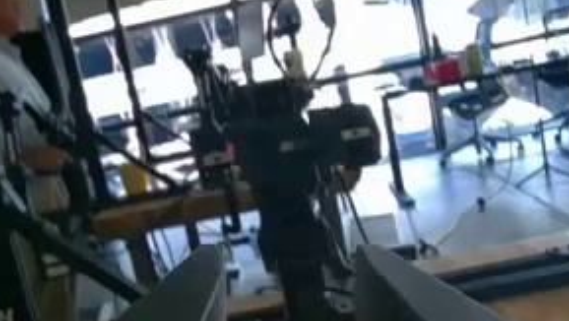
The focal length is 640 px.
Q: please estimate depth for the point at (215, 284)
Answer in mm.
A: 89 millimeters.
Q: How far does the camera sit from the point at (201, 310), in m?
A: 0.080 meters.
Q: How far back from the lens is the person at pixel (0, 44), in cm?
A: 206.5 centimeters.
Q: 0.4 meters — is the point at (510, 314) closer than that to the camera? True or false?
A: False.
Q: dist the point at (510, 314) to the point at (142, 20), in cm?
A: 439.0 centimeters.
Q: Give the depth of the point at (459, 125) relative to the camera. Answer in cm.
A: 476.4 centimeters.
